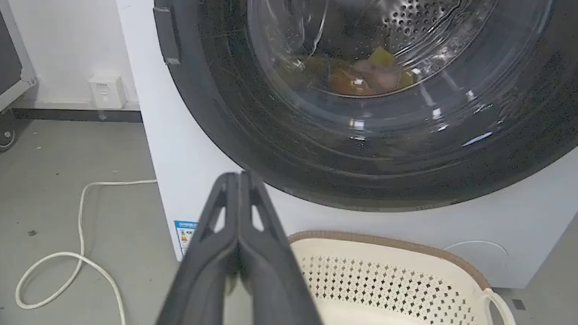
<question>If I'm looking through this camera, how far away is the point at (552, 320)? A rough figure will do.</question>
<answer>About 26 inches</answer>
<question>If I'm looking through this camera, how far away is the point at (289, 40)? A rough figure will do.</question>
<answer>About 18 inches</answer>
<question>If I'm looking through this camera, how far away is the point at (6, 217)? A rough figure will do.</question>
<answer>About 32 inches</answer>
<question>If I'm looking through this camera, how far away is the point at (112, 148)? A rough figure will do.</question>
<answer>About 41 inches</answer>
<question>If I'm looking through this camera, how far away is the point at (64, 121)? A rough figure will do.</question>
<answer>About 46 inches</answer>
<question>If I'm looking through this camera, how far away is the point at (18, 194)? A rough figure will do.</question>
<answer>About 35 inches</answer>
